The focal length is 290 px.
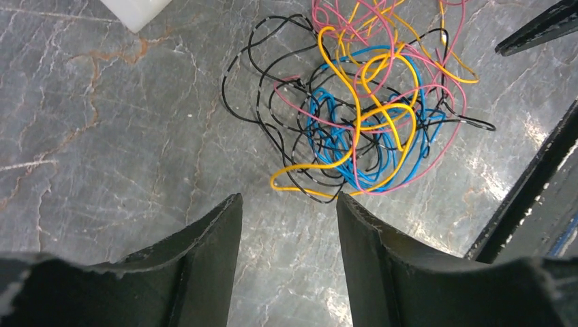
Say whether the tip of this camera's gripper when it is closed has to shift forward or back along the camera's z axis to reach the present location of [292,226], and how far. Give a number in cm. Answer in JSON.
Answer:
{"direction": "forward", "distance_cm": 5.9}

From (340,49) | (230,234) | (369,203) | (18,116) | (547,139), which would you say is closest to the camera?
(230,234)

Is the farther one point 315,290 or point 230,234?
point 315,290

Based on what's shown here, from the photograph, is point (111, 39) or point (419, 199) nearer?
point (111, 39)

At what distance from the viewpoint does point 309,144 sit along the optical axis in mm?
204

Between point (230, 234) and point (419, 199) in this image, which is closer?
point (230, 234)

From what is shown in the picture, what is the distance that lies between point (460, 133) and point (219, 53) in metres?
0.20

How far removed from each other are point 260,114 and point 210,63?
43mm

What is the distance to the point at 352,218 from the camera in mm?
110

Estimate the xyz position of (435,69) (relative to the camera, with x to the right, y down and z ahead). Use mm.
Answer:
(112, -74, 229)

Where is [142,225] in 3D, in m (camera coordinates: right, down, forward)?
(-0.092, 0.038, 0.178)

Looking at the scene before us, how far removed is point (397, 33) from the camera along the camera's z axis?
0.21m

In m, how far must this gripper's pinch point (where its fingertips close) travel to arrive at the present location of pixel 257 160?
0.06

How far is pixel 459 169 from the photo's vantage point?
0.817 feet

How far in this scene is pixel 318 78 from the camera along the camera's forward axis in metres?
0.20

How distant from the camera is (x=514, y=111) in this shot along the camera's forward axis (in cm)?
26.0

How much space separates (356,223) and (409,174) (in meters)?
0.14

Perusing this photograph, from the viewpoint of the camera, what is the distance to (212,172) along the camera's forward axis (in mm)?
187

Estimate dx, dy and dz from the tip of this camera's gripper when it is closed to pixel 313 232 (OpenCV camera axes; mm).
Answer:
(17, 31, 65)

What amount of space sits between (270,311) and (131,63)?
0.19m

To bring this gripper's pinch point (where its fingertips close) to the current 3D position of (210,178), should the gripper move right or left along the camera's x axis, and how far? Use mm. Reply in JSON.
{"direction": "left", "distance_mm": 51}

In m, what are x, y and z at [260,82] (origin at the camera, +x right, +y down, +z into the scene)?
(-0.021, -0.052, 0.189)

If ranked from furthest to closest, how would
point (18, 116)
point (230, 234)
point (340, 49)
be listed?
point (340, 49)
point (18, 116)
point (230, 234)

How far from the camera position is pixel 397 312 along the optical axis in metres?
0.06

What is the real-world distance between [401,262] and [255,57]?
15.8cm

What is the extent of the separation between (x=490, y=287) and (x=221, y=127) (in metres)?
0.17

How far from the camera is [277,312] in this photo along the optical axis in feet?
0.70
